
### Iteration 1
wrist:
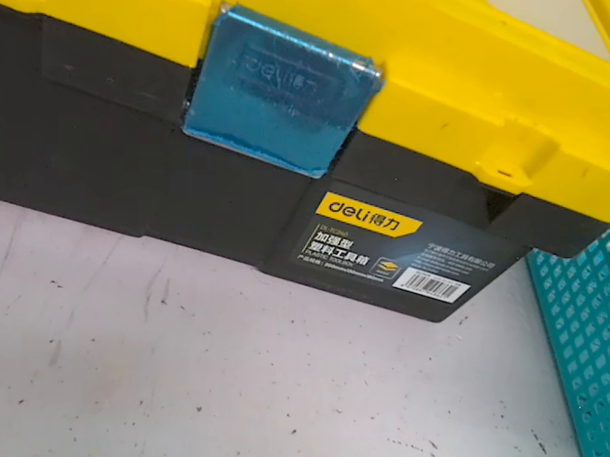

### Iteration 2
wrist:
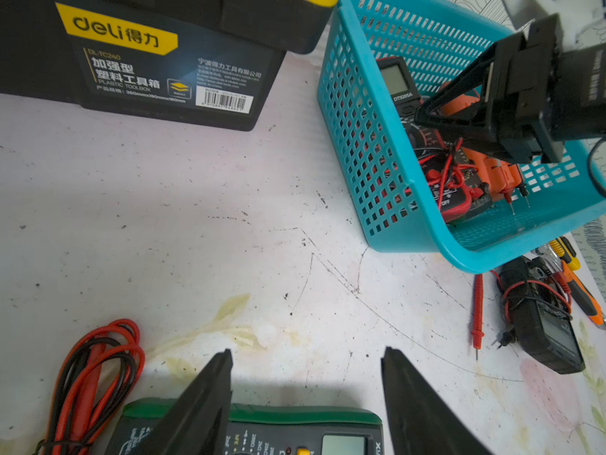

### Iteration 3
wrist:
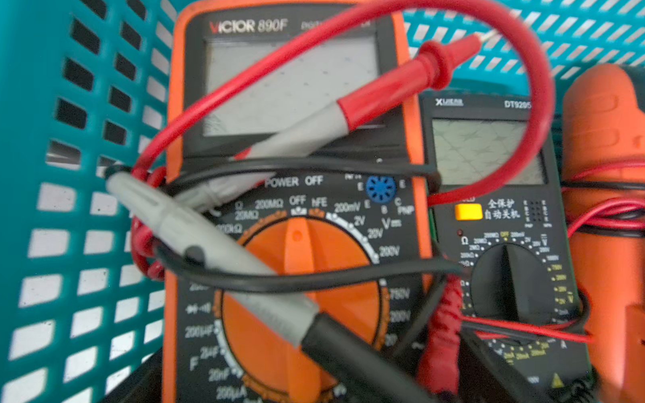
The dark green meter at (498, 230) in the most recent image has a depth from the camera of 5.7 inches.
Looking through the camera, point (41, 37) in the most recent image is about 2.9 inches away.

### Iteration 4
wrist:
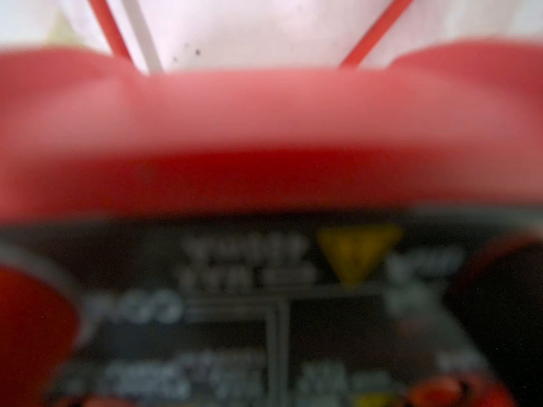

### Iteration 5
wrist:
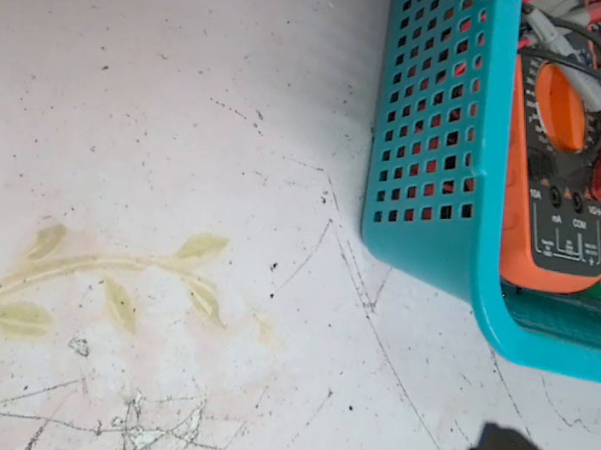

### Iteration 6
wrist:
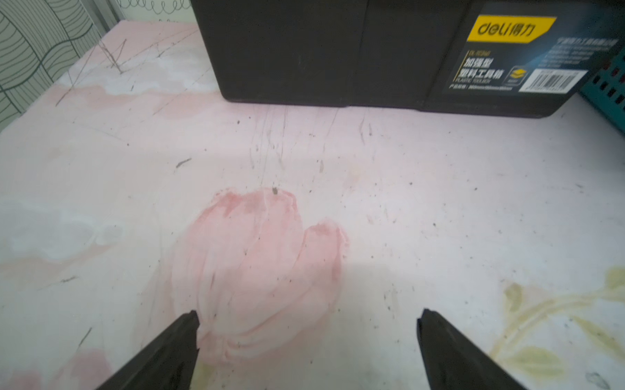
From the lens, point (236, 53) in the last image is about 7.6 inches away.
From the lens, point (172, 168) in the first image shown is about 10.6 inches away.
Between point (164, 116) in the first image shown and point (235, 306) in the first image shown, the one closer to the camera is point (164, 116) in the first image shown.
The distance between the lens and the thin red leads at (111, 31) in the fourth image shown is 2.2 inches.
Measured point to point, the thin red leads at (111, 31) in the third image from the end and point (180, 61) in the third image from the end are 0.7 inches apart.
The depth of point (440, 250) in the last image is 6.2 inches.
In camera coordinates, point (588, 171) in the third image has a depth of 6.1 inches.
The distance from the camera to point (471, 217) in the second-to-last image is 9.3 inches.
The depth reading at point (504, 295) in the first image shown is 16.2 inches.
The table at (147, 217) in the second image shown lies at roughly 7.4 inches from the camera.
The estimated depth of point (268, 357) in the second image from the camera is 7.5 inches.
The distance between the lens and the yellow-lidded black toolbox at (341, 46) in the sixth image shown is 7.3 inches.
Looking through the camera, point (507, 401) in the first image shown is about 13.9 inches away.
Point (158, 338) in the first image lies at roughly 11.3 inches from the camera.
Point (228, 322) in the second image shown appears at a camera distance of 7.4 inches.
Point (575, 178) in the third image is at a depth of 6.3 inches.
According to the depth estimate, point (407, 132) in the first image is 9.2 inches from the camera.
